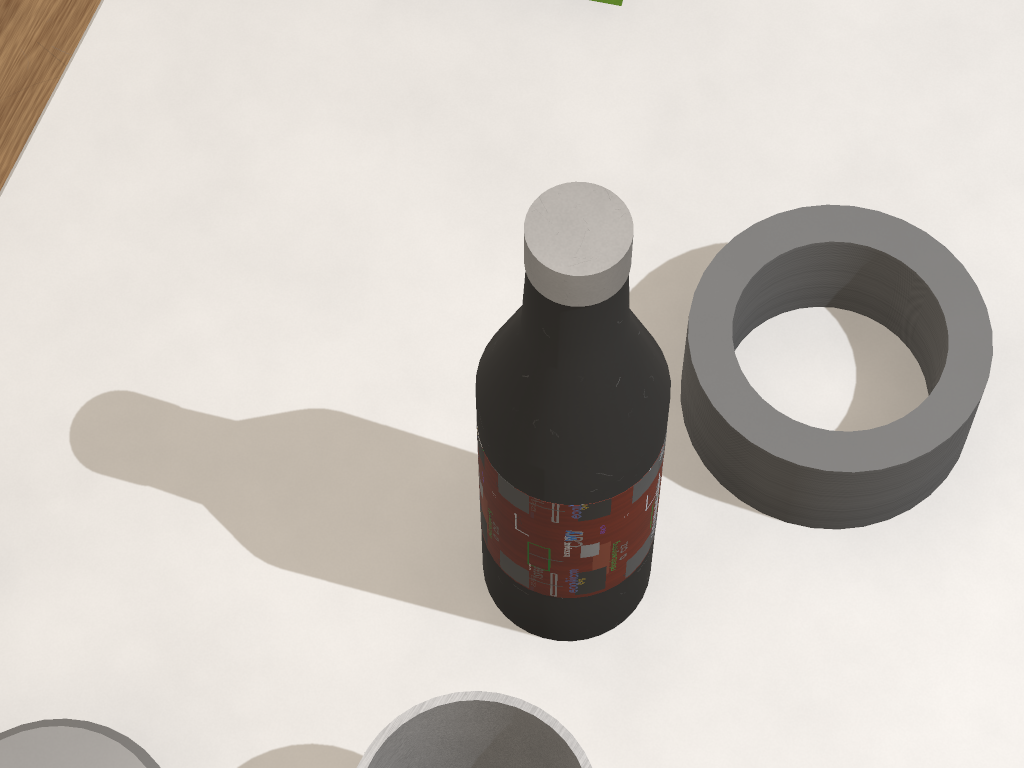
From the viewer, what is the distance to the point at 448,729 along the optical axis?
30.28 inches

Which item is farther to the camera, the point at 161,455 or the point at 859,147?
the point at 859,147

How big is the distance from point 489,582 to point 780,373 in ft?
0.46

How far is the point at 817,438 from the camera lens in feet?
2.76

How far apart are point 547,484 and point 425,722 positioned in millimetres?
85

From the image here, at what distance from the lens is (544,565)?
0.80 meters

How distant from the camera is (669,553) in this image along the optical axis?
874 mm

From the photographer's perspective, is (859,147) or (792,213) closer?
(792,213)

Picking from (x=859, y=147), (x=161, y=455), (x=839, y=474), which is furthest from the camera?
(x=859, y=147)

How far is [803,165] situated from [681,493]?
149mm

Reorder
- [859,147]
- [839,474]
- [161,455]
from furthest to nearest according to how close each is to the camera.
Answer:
[859,147], [161,455], [839,474]

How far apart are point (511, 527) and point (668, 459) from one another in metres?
0.12

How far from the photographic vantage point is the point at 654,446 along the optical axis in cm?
75.0

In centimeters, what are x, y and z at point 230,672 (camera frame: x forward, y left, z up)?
(85.4, 9.8, -10.1)

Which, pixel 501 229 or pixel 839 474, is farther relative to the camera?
pixel 501 229

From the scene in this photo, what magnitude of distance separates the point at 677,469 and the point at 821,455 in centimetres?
6.9

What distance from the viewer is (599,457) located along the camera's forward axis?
0.73 m

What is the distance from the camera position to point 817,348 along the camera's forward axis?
2.990ft

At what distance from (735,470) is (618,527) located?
0.10 m

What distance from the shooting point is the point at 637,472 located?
75.3 centimetres

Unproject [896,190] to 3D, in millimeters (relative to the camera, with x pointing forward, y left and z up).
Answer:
(943, -148, 75)

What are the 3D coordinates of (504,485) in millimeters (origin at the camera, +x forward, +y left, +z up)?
(764, 2, -32)

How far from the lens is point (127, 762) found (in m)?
0.80
